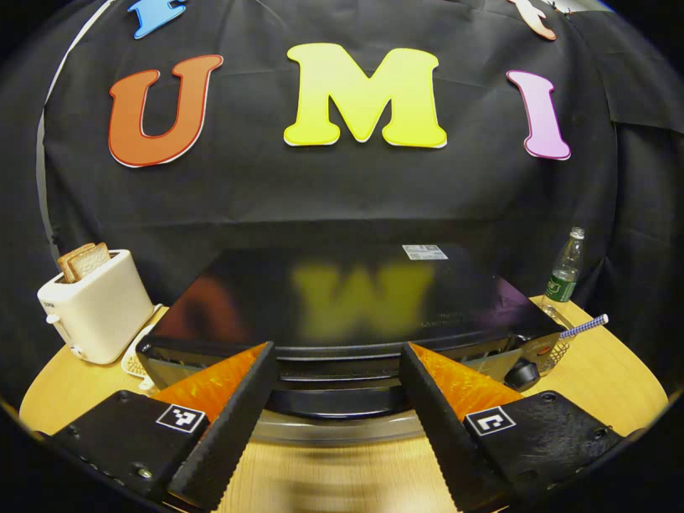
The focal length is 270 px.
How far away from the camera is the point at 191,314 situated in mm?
184

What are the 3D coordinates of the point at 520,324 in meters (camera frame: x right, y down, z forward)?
(0.137, 0.061, 0.167)

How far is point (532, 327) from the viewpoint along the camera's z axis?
0.161 m

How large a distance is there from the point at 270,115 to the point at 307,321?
46.5cm

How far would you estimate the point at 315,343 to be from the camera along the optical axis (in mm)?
160

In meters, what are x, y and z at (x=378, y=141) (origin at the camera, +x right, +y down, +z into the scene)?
(0.073, -0.259, 0.481)

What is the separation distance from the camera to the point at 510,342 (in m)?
0.156

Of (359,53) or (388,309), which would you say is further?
(359,53)

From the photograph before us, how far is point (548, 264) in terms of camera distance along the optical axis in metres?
0.574

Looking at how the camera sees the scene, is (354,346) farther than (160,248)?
No

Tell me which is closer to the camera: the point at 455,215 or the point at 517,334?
the point at 517,334

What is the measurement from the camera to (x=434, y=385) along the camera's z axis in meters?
0.099

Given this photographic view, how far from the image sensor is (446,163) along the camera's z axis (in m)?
0.498

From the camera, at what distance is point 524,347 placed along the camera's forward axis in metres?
0.155

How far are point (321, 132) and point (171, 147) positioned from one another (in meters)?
0.320

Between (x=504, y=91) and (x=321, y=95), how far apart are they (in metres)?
0.455

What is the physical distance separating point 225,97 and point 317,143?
0.763 feet
